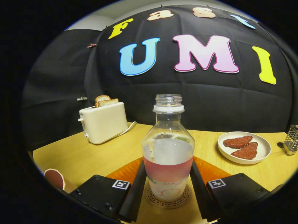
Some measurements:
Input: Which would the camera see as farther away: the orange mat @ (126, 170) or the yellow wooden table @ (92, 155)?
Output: The yellow wooden table
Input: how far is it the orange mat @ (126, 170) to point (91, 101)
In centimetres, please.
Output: Approximately 95.2cm
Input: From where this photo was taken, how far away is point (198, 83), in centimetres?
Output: Approximately 44.1cm
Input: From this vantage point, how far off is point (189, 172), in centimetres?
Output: Approximately 9.9cm
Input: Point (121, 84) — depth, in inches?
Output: Approximately 26.6in
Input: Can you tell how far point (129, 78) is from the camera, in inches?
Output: Approximately 24.9in
